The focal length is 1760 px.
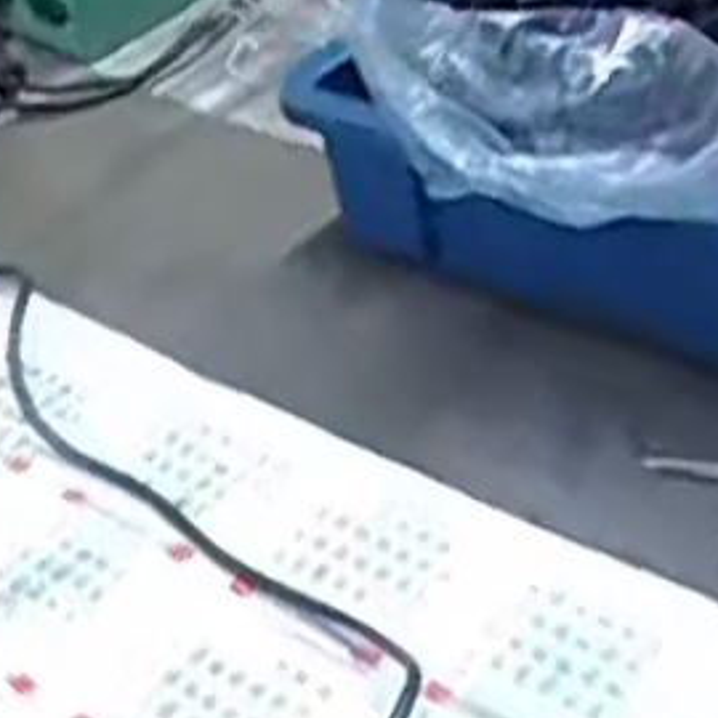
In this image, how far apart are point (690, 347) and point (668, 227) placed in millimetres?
51

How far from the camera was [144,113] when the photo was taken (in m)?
0.887

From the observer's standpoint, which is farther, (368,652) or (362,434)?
(362,434)

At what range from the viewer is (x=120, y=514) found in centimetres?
62.4

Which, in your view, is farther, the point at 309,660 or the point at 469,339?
the point at 469,339

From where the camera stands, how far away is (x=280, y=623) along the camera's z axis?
57.1 cm

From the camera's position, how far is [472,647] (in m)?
0.555

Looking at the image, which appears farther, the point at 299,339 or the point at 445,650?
the point at 299,339

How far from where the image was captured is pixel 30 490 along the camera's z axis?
2.105 ft

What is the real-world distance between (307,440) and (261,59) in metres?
0.330

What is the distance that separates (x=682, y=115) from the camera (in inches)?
24.39

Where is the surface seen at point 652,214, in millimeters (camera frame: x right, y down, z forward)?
(101, -50, 602)

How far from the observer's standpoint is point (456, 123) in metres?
0.609

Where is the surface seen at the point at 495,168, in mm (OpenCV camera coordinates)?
(47, -66, 606)

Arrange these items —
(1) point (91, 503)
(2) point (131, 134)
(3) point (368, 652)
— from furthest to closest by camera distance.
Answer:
(2) point (131, 134)
(1) point (91, 503)
(3) point (368, 652)

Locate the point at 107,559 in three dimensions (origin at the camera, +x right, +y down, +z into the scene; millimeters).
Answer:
(-85, 68, 604)

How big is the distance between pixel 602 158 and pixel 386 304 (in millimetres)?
138

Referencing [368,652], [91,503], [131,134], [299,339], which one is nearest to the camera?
[368,652]

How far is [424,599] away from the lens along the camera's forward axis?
574mm

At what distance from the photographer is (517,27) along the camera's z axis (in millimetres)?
649

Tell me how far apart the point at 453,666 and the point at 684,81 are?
0.744 feet

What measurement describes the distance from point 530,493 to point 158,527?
0.424 ft

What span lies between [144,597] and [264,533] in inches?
1.81
